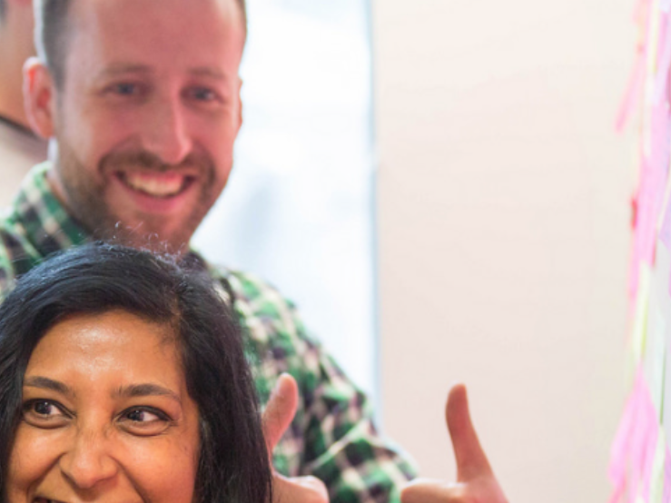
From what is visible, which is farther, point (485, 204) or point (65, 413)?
point (485, 204)

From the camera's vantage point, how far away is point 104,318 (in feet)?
3.33

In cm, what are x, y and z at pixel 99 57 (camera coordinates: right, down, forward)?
(-32, -26, 182)

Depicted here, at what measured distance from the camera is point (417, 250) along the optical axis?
1.98 meters

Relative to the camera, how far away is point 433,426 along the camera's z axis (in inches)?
78.3

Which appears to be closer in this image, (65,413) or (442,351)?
(65,413)

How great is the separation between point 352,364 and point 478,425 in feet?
0.91

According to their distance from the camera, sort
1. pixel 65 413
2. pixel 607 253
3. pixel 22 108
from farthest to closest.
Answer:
pixel 22 108
pixel 607 253
pixel 65 413

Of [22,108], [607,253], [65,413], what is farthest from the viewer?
[22,108]

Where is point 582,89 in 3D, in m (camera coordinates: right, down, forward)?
(0.35, -0.23, 1.92)

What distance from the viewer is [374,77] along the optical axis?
1978 millimetres

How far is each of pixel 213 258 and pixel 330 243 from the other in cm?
22

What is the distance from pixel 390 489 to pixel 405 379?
32cm

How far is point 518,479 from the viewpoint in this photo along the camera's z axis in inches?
76.1

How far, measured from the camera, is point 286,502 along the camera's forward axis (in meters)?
1.41

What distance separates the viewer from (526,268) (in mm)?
1946

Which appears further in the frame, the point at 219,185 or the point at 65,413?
the point at 219,185

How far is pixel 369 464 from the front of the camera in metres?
1.72

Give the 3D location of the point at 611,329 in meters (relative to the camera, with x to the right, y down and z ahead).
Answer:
(0.39, 0.11, 1.88)

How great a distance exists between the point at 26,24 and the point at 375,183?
0.68m

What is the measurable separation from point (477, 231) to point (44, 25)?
26.6 inches

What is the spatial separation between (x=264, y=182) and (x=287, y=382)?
84 cm

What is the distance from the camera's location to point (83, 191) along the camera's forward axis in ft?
5.89
